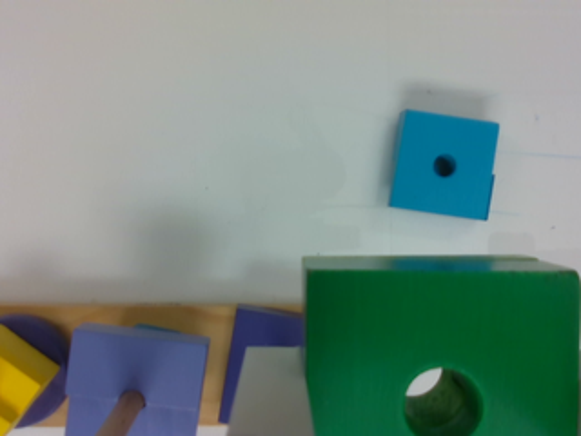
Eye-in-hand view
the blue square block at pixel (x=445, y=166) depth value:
40 centimeters.
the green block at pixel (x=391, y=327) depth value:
11 centimeters.
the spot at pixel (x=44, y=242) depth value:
41 centimeters.
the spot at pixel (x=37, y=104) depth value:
40 centimeters.
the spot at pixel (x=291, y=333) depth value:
38 centimeters.
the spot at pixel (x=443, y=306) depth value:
11 centimeters.
